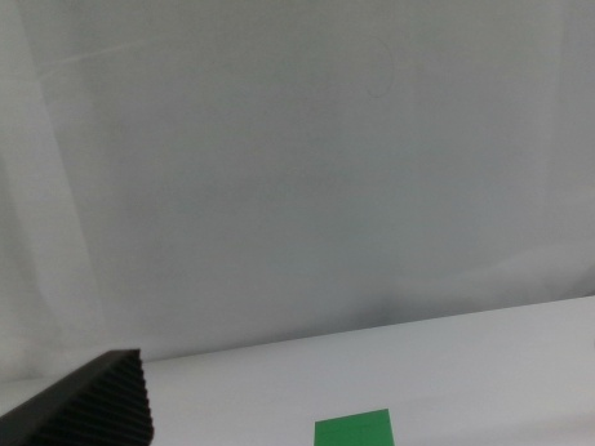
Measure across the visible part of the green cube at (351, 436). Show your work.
Actual size ≈ 5.2 cm
Edge pixels: (314, 436), (393, 436)
Size in the image = 393 - 314 = 79 px
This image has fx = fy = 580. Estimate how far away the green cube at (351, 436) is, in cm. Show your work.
Distance = focal length * actual size / size in the image = 580 * 5.2 / 79 = 38.2 cm
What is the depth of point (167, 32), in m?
0.52
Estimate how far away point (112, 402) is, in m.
0.10
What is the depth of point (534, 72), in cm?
56.2
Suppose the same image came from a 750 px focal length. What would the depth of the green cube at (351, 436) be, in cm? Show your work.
Distance = focal length * actual size / size in the image = 750 * 5.2 / 79 = 49.4 cm
